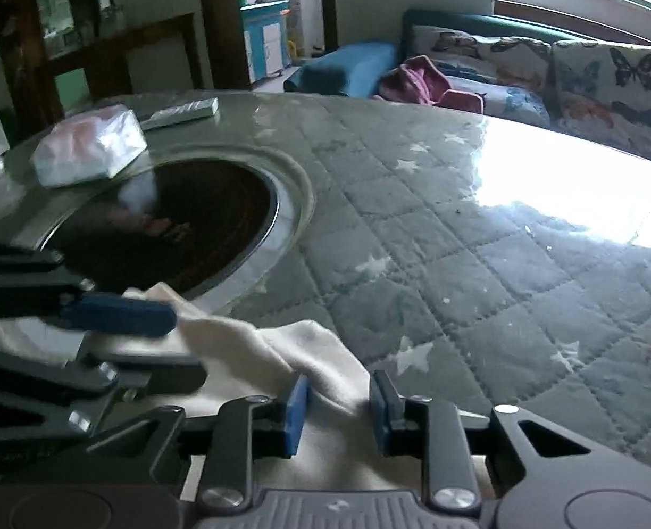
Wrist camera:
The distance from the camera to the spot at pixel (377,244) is 26.6cm.
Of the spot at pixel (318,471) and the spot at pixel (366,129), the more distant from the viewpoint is the spot at pixel (366,129).
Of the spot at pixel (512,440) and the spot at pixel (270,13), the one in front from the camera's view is the spot at pixel (512,440).
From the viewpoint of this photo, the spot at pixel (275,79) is 316.3cm away.
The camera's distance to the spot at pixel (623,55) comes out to 111.0cm.
